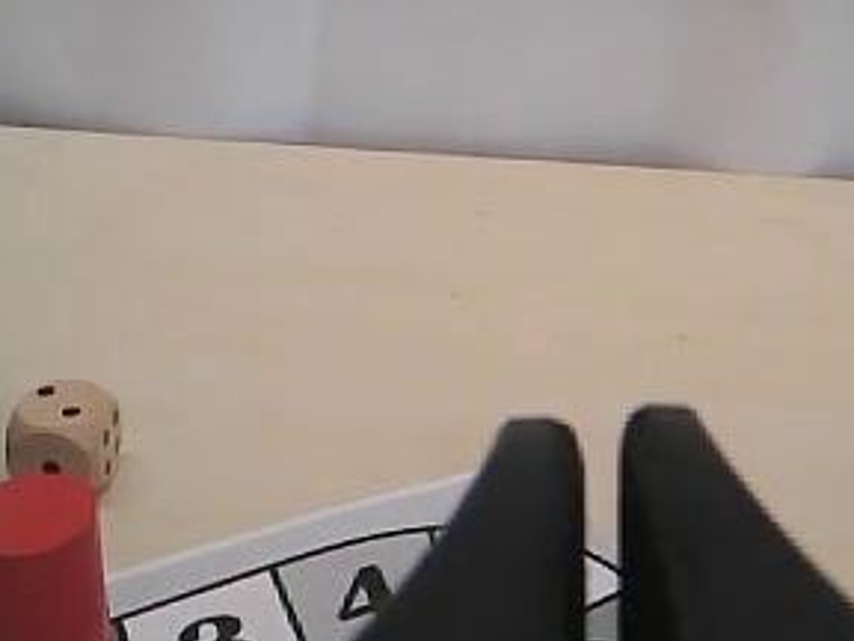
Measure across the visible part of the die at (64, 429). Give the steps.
True size ≈ 3.4 cm
Edge pixels: (11, 419), (119, 441)
Size in the image = √((119 - 11)² + (441 - 419)²) = 110 px
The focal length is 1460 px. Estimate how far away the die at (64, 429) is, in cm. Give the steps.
Depth = focal length · true size / size in the image = 1460 · 3.4 / 110 = 45.1 cm
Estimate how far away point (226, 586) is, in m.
0.441
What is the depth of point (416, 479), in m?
0.492
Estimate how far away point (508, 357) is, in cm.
56.5
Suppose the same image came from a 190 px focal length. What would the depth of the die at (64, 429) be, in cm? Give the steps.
Depth = focal length · true size / size in the image = 190 · 3.4 / 110 = 5.9 cm
